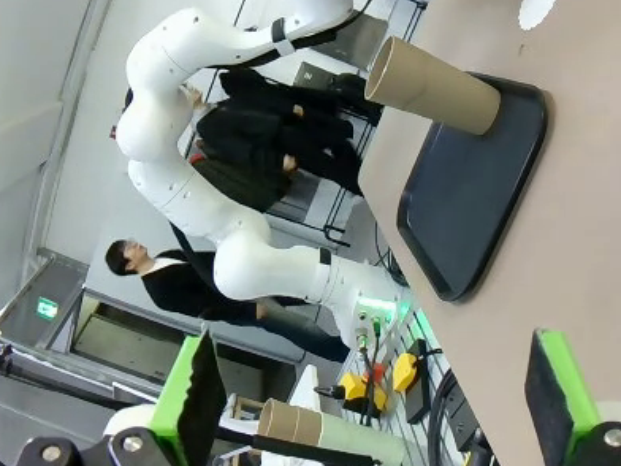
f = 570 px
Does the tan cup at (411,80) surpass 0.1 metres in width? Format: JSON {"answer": false}
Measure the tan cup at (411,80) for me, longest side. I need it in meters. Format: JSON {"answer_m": 0.170}
